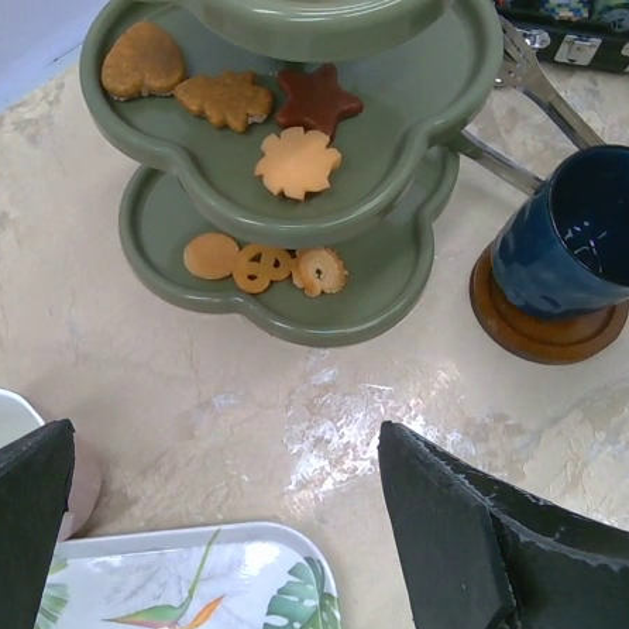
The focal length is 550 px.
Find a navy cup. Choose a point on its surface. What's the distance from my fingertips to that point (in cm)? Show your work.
Where the fingertips would meet: pixel (224, 434), depth ~ 14.8 cm
Navy cup: pixel (563, 281), depth ~ 32.4 cm
Ahead = object depth - fingertip depth = 32.4 - 14.8 = 17.6 cm
Right of the fingertips ~ 19.1 cm
Down from the fingertips ~ -6.1 cm
Distance = sqrt(ahead**2 + right**2 + down**2) = sqrt(17.6**2 + 19.1**2 + (-6.1)**2) = 26.7 cm
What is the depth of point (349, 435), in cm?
38.2
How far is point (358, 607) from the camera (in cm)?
34.4
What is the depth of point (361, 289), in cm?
41.4
